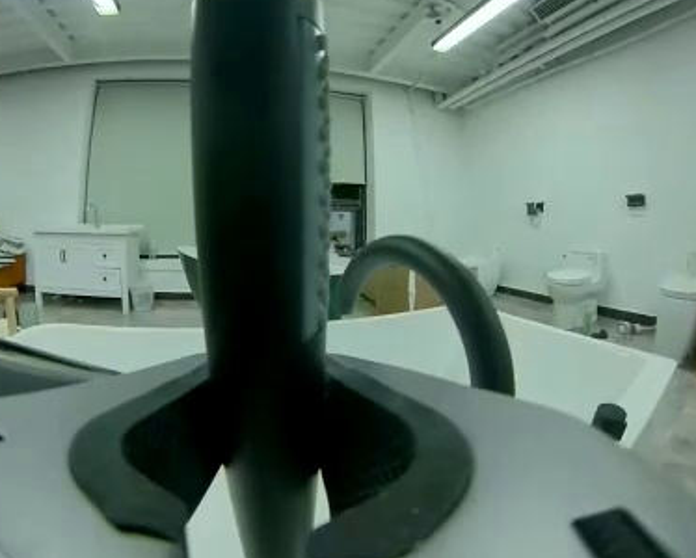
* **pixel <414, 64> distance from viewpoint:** 115.9 inches
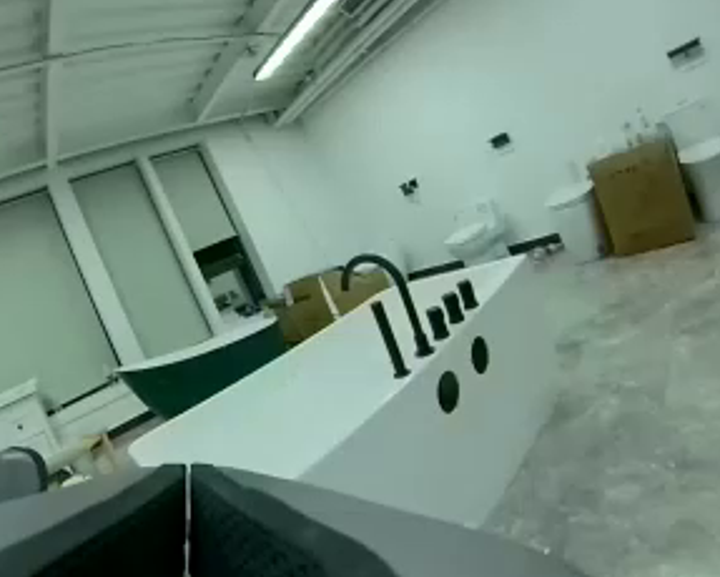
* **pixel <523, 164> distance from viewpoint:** 144.9 inches
